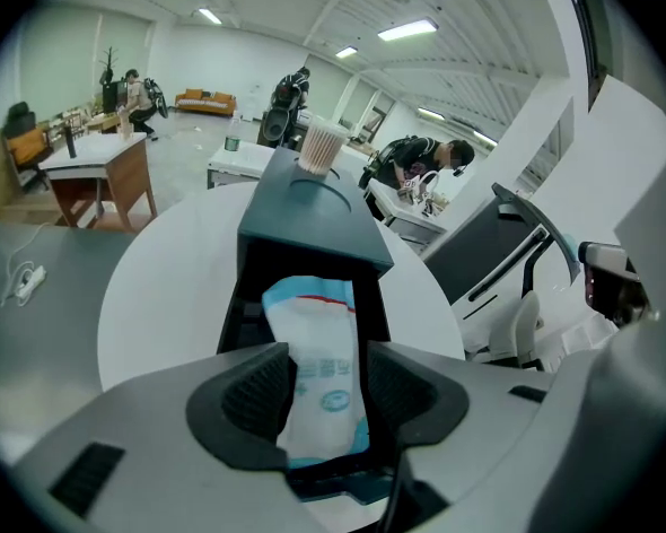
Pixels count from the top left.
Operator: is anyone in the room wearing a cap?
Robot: yes, on the right
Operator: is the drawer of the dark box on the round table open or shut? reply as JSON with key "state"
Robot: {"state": "open"}
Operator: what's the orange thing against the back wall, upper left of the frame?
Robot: a sofa
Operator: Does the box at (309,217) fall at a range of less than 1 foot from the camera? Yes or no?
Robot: yes
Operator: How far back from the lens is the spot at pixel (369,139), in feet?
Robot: 18.5 feet
